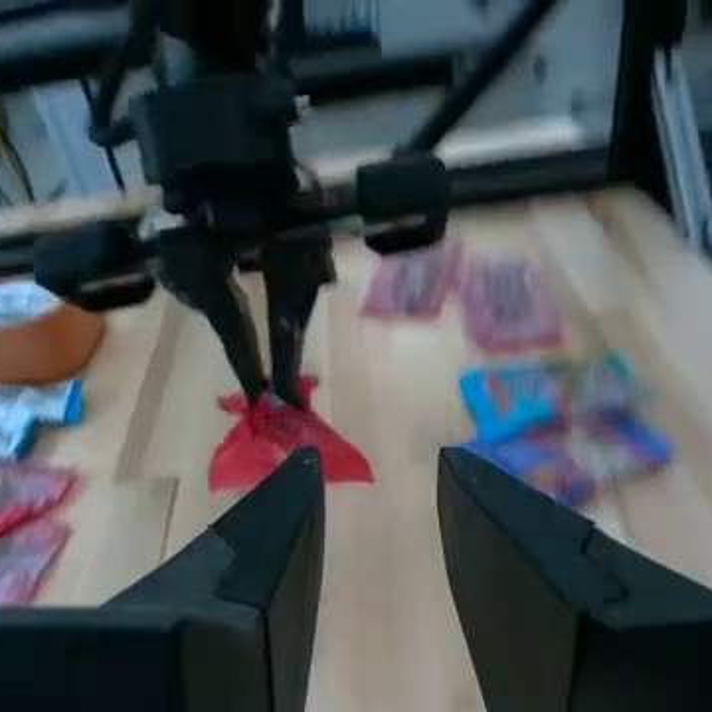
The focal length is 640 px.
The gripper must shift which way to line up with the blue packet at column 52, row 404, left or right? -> Left.
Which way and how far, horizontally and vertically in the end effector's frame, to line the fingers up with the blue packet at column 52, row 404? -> 191 mm left and 115 mm down.
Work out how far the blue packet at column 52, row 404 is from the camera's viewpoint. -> Roughly 422 mm.
